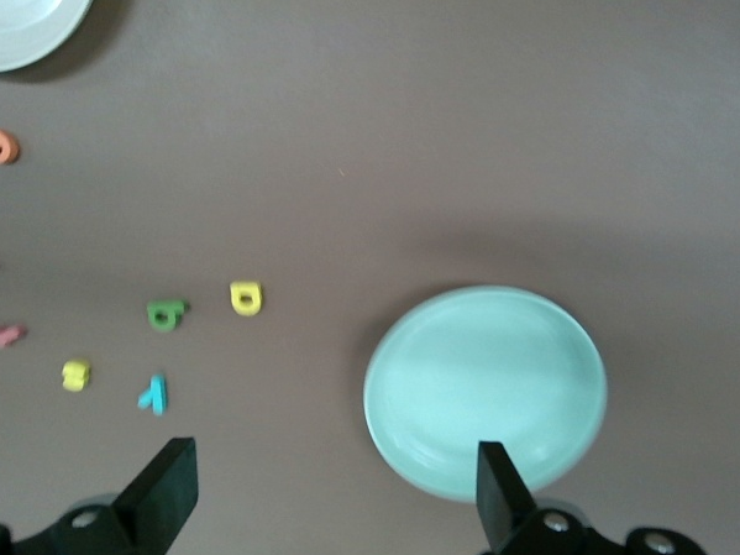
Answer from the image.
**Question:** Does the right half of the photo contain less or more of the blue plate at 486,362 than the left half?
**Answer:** more

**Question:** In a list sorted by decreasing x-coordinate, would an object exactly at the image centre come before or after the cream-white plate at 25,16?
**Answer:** before

